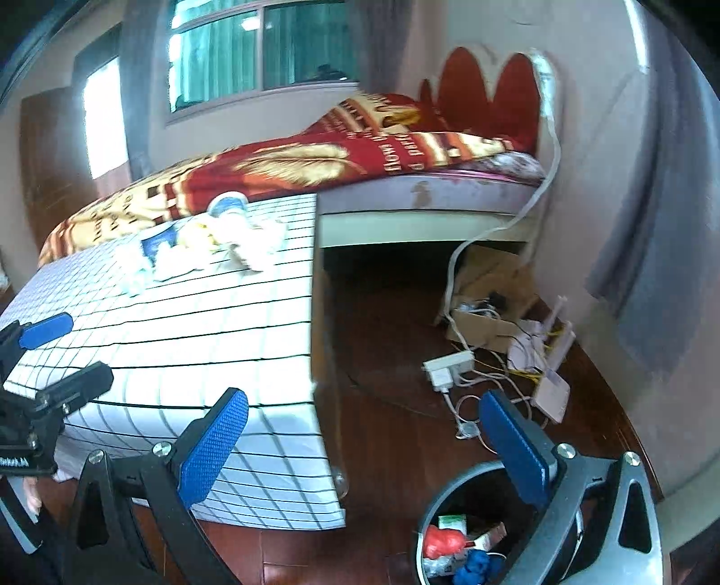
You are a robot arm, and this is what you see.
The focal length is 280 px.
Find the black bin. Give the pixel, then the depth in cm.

(455, 540), 31.1 cm

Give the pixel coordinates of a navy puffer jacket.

no navy puffer jacket in this image

